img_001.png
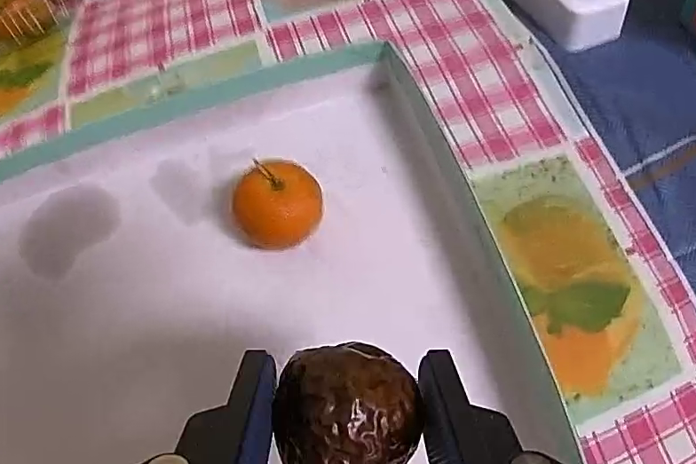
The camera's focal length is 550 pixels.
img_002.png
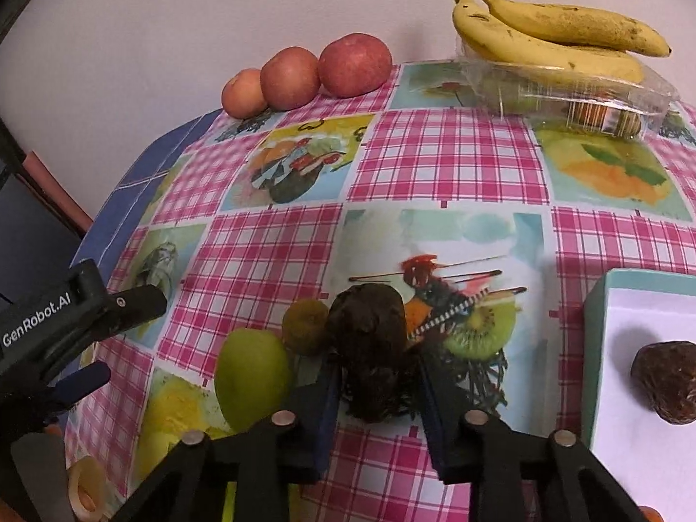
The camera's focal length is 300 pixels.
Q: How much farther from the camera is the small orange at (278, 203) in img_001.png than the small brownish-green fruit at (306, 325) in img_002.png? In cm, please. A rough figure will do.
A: 7 cm
